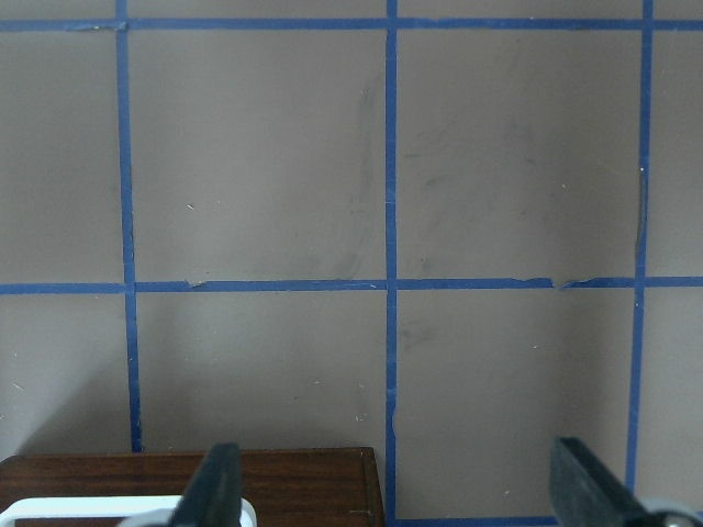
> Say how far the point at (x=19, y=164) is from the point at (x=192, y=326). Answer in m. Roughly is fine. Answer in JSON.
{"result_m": 0.22}
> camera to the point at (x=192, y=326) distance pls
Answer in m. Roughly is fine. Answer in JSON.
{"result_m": 0.48}
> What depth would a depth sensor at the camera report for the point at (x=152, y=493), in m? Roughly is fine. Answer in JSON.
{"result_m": 0.41}
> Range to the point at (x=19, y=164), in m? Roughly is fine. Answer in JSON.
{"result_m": 0.46}
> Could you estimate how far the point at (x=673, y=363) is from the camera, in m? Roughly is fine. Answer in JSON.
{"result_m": 0.49}
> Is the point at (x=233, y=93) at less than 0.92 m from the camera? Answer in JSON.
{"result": true}
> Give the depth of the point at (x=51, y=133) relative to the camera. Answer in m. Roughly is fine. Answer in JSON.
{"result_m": 0.46}
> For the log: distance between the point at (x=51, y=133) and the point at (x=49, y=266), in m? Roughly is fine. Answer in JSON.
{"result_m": 0.12}
